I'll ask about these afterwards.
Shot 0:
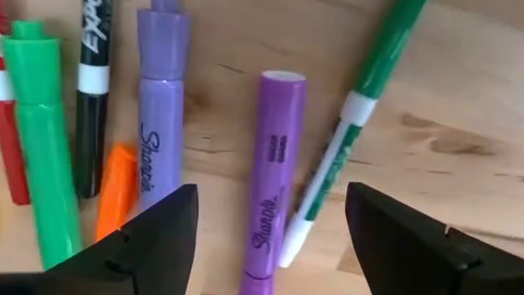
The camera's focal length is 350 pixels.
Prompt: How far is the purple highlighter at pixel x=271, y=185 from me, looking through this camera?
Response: Around 14.5 cm.

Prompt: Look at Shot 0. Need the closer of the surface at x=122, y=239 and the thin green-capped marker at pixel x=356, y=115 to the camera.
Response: The surface at x=122, y=239.

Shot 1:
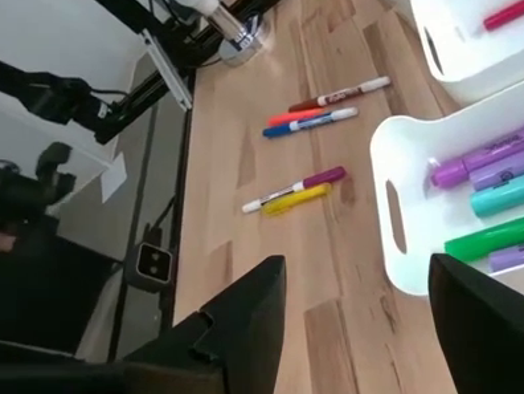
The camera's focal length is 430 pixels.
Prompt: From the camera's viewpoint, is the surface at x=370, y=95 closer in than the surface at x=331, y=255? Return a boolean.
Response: False

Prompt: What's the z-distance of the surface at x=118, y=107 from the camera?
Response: Around 89.9 cm.

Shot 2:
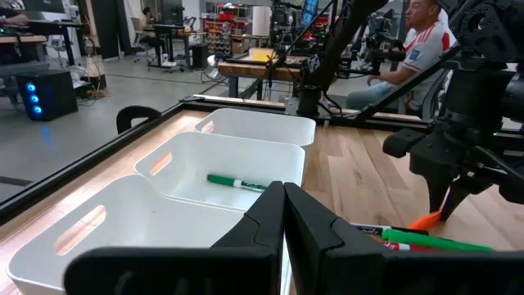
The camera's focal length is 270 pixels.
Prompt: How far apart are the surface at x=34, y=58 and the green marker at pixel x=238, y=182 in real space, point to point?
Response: Around 383.8 cm.

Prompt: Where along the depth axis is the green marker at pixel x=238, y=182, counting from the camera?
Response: Around 41.4 cm.

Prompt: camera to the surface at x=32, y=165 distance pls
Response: Around 197.6 cm.

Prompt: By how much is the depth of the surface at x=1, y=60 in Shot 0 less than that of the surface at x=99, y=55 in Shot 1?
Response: 286.1 cm.

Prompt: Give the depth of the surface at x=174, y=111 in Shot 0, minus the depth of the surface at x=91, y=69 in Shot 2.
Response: -341.0 cm.

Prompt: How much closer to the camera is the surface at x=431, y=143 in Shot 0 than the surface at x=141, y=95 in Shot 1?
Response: 70.4 cm.

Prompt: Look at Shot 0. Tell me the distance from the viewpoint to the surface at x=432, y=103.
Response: Around 15.0 cm.

